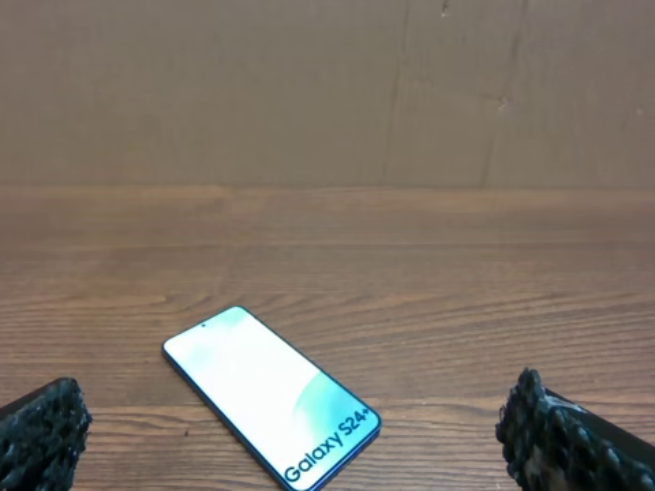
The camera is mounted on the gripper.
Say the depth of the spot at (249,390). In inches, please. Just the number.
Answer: 11.5
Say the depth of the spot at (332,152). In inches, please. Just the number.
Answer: 23.4
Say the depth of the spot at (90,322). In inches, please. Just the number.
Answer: 13.8
